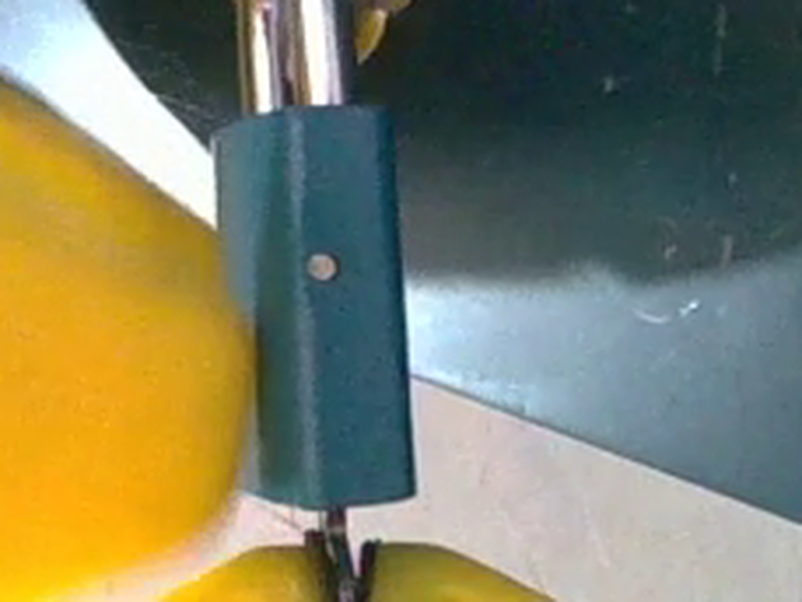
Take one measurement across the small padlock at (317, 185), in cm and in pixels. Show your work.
Real size ~ 1.2 cm
Edge pixels: (219, 193), (394, 180)
Size in the image = sqrt((394 - 219)**2 + (193 - 180)**2) = 175 px
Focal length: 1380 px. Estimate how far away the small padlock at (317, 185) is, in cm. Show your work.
Depth = focal length * real size / size in the image = 1380 * 1.2 / 175 = 9.5 cm
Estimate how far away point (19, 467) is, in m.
0.073
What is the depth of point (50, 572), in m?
0.075
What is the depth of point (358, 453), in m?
0.086
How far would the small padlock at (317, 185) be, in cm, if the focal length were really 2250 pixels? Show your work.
Depth = focal length * real size / size in the image = 2250 * 1.2 / 175 = 15.4 cm
